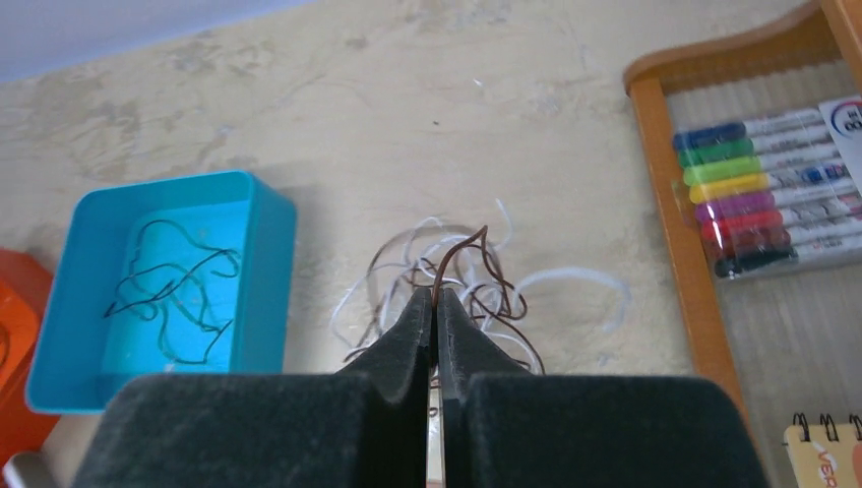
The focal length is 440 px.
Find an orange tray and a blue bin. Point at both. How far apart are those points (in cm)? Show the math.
Orange tray: pixel (25, 279), depth ≈ 39.9 cm
Blue bin: pixel (172, 289), depth ≈ 39.2 cm
Offset in the image plane ≈ 13.9 cm
Depth offset = 39.9 - 39.2 = 0.7 cm
Distance = √(offset in the image plane² + depth offset²) = √(13.9² + 0.7²) = 13.9 cm
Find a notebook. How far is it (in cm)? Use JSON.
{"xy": [824, 446], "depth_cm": 22.9}
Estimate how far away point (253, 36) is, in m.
0.471
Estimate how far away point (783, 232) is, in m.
0.259
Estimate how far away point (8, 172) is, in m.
0.509
